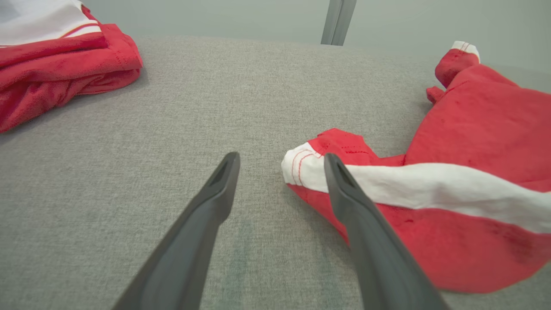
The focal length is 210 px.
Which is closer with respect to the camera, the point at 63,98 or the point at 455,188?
the point at 455,188

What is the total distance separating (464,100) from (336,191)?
0.164m

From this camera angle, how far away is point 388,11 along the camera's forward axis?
1.961 ft

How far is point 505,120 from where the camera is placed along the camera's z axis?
0.480 feet

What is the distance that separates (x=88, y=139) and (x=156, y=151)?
65mm

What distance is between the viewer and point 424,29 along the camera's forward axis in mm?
635

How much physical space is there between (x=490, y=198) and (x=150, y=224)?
20.6 centimetres

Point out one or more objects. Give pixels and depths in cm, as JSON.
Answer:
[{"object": "garment", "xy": [473, 141], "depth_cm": 14.2}]

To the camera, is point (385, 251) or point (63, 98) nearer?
point (385, 251)

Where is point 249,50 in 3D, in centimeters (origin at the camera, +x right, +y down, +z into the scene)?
(-3.9, -15.1, 32.0)

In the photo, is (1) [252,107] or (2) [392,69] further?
(2) [392,69]

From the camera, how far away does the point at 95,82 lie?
8.38 inches

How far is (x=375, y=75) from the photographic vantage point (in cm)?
29.1

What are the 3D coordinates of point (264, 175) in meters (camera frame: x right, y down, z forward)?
(-0.009, 0.022, 0.169)

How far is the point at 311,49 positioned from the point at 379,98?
0.514ft

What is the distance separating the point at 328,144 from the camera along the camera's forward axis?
16.9 cm

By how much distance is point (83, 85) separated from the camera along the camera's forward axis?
20.2cm

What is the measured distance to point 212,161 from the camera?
174mm
